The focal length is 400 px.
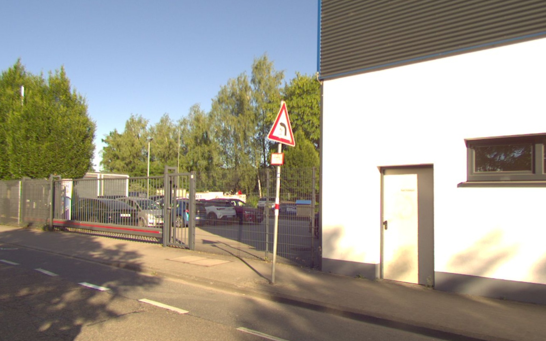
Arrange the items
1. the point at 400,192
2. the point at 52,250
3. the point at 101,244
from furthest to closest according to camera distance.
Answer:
the point at 101,244
the point at 52,250
the point at 400,192

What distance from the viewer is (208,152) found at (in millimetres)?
55464

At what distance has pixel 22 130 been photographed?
1762 centimetres

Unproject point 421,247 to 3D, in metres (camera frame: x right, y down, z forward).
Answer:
(2.62, 1.33, 7.24)

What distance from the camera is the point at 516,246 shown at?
6190 millimetres

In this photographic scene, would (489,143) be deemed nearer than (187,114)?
Yes

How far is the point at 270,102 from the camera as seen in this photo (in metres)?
51.0

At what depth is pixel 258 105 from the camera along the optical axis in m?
51.9

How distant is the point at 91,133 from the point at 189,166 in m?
40.9

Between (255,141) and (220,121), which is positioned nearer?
(255,141)

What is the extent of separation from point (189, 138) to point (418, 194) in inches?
2164

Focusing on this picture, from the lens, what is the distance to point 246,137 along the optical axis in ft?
173

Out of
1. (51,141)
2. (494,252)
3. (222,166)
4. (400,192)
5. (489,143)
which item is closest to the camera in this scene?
(494,252)

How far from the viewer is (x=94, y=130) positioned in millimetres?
19418

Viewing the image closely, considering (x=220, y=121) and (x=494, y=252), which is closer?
(x=494, y=252)

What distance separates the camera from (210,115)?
55404 millimetres

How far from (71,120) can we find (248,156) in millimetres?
34908

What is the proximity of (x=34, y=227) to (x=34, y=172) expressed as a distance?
2.47m

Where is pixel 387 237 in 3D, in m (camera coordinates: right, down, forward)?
(2.14, 1.23, 7.64)

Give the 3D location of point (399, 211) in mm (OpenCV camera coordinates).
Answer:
(2322, 729, 7508)

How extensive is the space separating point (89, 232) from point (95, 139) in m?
5.08

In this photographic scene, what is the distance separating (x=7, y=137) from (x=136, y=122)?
1935 inches

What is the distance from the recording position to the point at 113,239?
45.8ft
